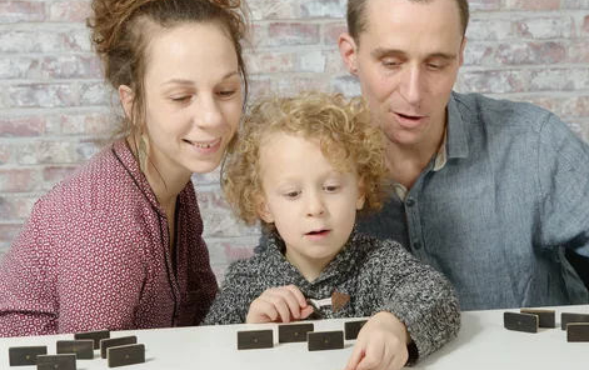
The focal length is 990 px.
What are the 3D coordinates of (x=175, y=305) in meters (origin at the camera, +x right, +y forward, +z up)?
(-0.25, 2.10, -0.25)

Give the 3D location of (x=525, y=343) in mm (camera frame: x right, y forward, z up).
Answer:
(373, 1597, -255)

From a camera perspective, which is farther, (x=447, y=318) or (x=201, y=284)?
(x=201, y=284)

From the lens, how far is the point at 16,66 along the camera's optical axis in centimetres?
353

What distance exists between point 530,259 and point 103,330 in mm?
1030

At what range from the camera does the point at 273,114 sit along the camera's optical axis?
1963mm

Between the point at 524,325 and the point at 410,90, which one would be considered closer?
the point at 524,325

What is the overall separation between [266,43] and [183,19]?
5.38ft

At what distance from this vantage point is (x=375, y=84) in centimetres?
221

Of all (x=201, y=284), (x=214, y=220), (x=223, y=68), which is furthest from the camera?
(x=214, y=220)

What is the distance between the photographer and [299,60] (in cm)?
360

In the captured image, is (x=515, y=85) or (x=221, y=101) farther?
(x=515, y=85)

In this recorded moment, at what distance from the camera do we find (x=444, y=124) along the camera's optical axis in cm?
230

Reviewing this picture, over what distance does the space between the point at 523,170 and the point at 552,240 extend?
0.17 meters

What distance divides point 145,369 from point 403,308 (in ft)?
1.38

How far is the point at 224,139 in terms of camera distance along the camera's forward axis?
196cm

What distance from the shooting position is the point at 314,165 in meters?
1.87

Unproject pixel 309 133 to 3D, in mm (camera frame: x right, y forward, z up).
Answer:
(29, 1888, 99)

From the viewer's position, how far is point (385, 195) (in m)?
2.07

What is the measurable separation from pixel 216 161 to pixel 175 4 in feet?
1.09

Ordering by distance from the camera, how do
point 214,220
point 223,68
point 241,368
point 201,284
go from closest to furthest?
point 241,368, point 223,68, point 201,284, point 214,220

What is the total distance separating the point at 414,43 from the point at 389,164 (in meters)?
0.30

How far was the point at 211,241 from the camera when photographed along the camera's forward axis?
12.1 ft
